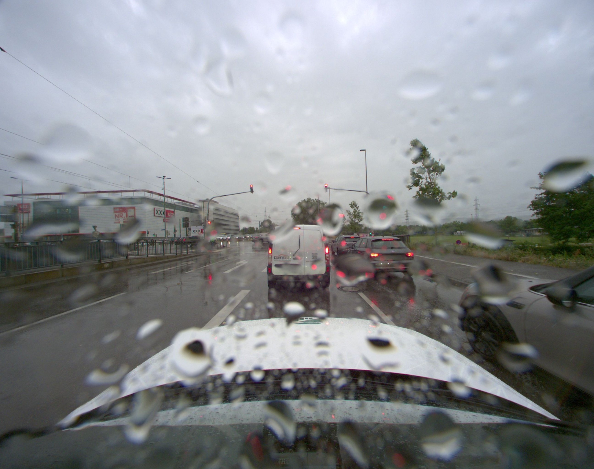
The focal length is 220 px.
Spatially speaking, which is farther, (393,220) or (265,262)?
(393,220)

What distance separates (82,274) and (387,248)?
439 inches

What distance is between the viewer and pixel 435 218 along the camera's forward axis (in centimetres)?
1647

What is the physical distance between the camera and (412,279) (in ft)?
23.7

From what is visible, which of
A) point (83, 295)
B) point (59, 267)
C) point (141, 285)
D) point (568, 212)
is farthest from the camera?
point (568, 212)

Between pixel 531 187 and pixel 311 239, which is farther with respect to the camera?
pixel 531 187

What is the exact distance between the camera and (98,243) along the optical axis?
926 cm

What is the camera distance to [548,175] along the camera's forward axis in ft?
98.4

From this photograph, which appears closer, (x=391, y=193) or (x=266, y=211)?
(x=266, y=211)

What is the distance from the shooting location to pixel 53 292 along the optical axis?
735cm

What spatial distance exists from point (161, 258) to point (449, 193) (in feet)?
62.9

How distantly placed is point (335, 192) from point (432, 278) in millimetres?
17316

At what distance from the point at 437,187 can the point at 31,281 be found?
20.1 m

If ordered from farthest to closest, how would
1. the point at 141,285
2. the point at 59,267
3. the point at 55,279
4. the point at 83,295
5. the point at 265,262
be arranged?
the point at 141,285
the point at 83,295
the point at 59,267
the point at 55,279
the point at 265,262

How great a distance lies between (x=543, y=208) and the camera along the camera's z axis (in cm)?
2993

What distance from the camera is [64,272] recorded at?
25.4 ft

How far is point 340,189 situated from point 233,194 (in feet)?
36.8

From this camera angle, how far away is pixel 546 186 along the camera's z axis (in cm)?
3055

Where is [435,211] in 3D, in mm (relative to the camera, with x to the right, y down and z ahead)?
(9911, -1580, 16455)

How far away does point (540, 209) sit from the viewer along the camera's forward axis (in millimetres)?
30444

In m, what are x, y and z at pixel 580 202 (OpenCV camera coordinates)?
(33.63, -3.62, 26.80)

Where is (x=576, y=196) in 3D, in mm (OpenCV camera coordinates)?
(33040, -4351, 26653)

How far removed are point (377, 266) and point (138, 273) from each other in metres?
11.4
